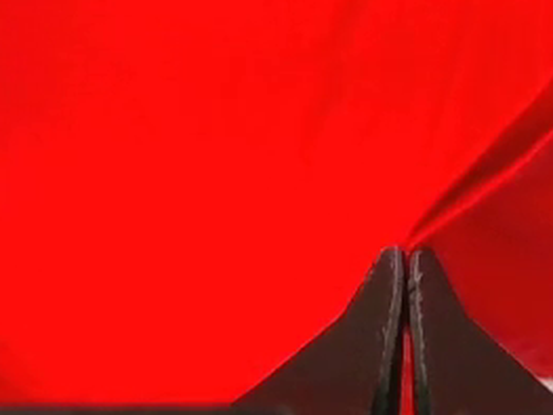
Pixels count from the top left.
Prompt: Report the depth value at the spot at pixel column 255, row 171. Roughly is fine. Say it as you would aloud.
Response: Thirty-seven centimetres

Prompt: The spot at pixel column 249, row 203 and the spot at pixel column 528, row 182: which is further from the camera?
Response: The spot at pixel column 249, row 203

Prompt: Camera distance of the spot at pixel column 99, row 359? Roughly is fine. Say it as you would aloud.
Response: Forty centimetres

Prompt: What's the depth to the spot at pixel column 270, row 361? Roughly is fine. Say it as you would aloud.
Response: Thirty-seven centimetres

